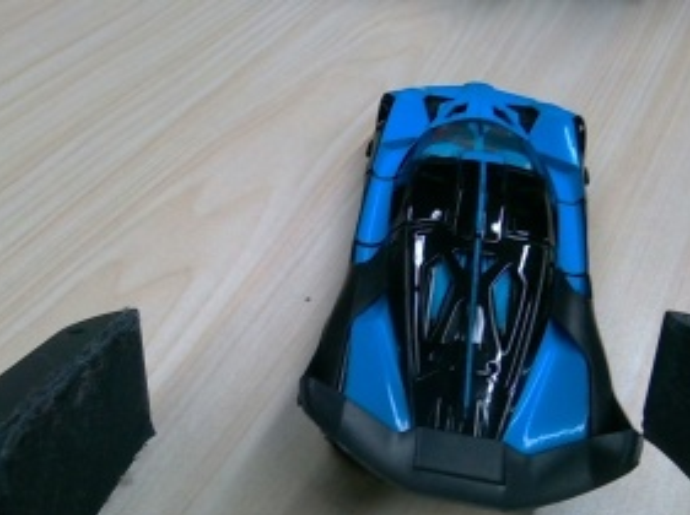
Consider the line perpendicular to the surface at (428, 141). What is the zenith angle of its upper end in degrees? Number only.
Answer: 21
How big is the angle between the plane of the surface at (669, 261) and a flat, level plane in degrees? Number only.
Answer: 0
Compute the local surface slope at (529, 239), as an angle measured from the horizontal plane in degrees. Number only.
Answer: 10
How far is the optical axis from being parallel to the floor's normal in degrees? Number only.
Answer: 37
